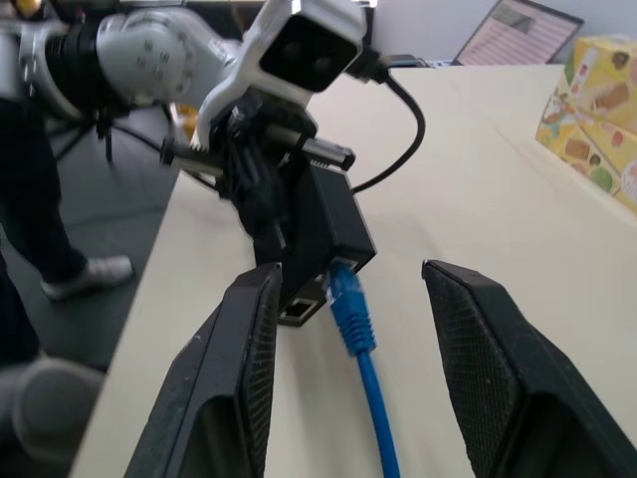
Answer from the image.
[request] Would you say the spot at (543, 49) is behind the plug near (346, 300), depth-wise, from the camera's view?
[reply] Yes.
[request] Estimate the real-world distance between the spot at (141, 317) and the box near (328, 234).
[reply] 18.6 centimetres.
[request] The spot at (586, 25) vs the spot at (142, 58): is the first one nearer the camera?
[reply] No.
[request] Find the depth of the box near (328, 234).
[reply] 14.6 centimetres.
